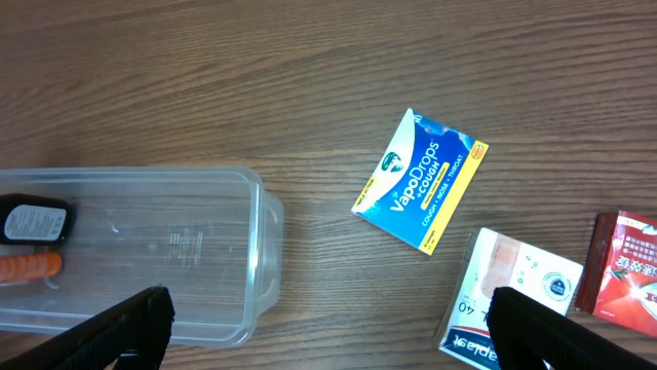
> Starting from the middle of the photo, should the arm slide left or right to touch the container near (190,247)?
left
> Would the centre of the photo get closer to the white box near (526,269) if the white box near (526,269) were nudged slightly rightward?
no
